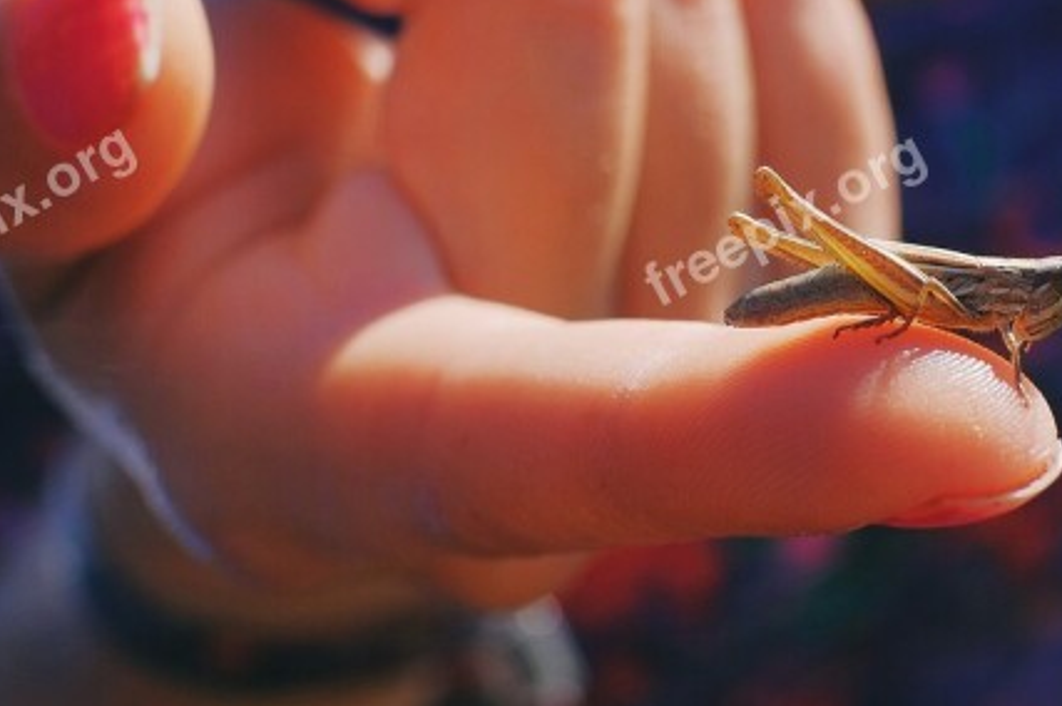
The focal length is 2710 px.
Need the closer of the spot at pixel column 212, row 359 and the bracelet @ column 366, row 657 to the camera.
spot at pixel column 212, row 359

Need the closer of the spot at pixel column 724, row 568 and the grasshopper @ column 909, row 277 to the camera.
grasshopper @ column 909, row 277

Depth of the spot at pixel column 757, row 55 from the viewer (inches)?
9.7

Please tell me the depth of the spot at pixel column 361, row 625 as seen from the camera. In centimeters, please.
26.1

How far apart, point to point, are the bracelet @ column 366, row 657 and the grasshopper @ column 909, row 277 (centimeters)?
6.9

